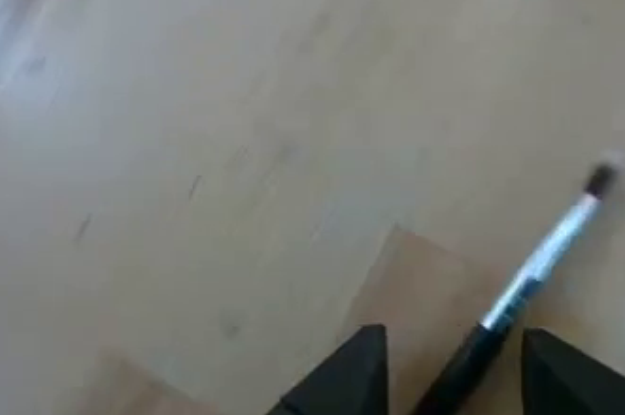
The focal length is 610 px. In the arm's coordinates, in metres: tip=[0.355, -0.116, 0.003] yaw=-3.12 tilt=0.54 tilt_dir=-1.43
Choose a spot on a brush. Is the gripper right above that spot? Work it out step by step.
Brush: pixel (523, 291)
Where the gripper would land: (462, 355)
Error right in the picture ≈ 0.010 m
Error up in the picture ≈ 0.011 m
Picture right, in the arm's axes = (cos(yaw), sin(yaw)) = (cos(-3.12), sin(-3.12)) = (-1.000, -0.022)
Picture up, in the arm's axes = (-sin(yaw), cos(yaw)) = (0.022, -1.000)
Move = error right · picture right + error up · picture up = 0.010 · (-1.000, -0.022) + 0.011 · (0.022, -1.000) = (-0.010, -0.011) m
Goal = tip + move = (0.355, -0.116) + (-0.010, -0.011) = (0.345, -0.127) m
Distance to move = √((-0.010)² + (-0.011)²) = 0.015 m
Lined up (within 0.02 m)? 0.015 < 0.02, so yes
